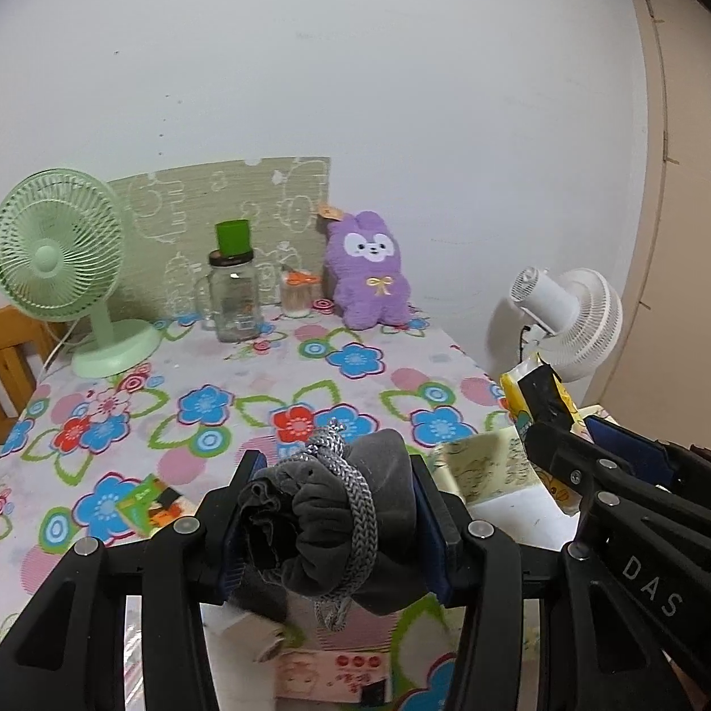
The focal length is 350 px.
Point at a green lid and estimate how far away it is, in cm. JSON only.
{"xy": [233, 238], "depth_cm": 47.0}
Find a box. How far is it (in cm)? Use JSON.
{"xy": [486, 467], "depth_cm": 25.1}
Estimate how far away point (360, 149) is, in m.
0.556
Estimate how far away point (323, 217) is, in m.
0.590
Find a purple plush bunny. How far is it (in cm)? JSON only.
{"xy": [370, 272], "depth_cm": 56.6}
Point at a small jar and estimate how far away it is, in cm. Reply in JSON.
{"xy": [296, 294], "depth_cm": 59.9}
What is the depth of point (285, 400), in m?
0.428
